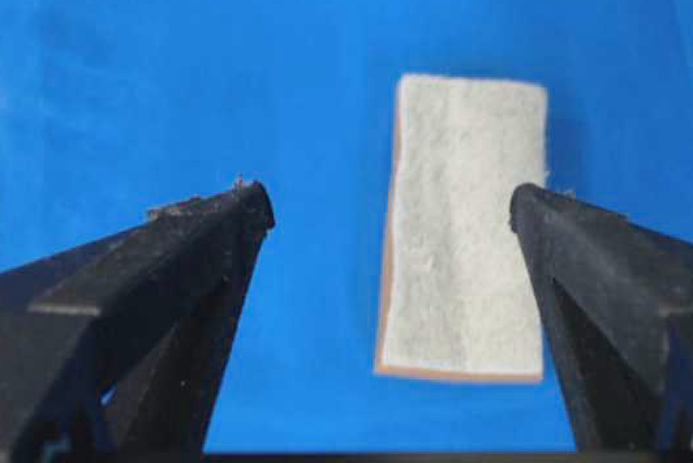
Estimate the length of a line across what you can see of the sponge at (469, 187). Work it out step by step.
Real span ~ 11.2 cm
Opposite edges: (457, 379), (477, 80)
Apparent span = sqrt((477 - 457)**2 + (379 - 80)**2) = 300 px
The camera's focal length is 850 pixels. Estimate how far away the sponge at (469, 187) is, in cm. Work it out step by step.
Depth = focal length * real span / apparent span = 850 * 11.2 / 300 = 31.7 cm
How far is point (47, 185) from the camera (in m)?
0.323
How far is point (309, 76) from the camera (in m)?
0.343
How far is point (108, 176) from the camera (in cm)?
32.6
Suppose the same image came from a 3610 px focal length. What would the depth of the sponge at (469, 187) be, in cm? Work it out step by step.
Depth = focal length * real span / apparent span = 3610 * 11.2 / 300 = 134.8 cm
